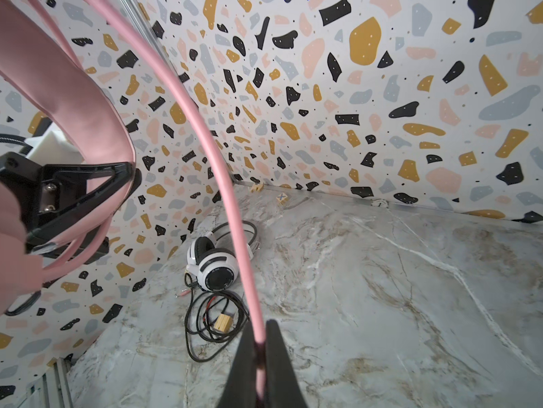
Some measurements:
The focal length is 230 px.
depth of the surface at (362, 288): 44.3 cm
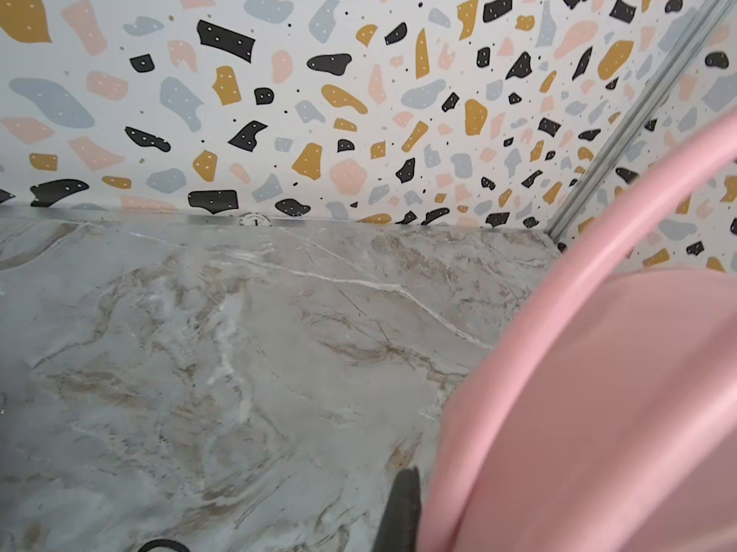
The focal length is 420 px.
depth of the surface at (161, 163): 53.0 cm
